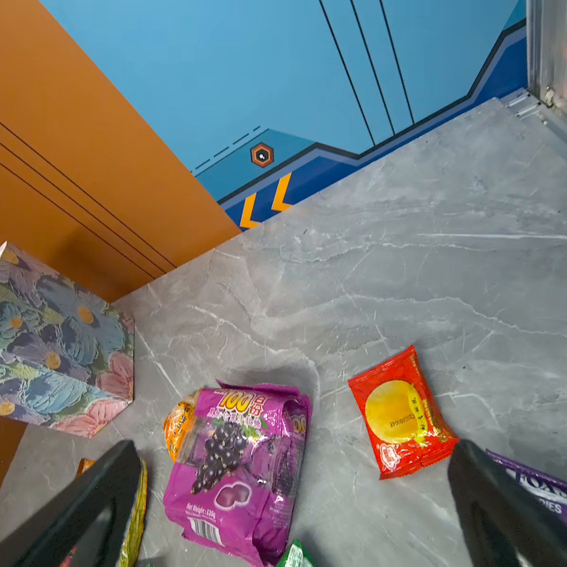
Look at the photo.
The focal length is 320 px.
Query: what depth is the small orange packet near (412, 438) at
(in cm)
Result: ~30.7 centimetres
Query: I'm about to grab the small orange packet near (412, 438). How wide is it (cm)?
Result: ~7.4 centimetres
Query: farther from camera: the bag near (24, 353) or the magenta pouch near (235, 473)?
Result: The bag
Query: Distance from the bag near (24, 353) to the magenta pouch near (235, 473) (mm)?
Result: ~364 millimetres
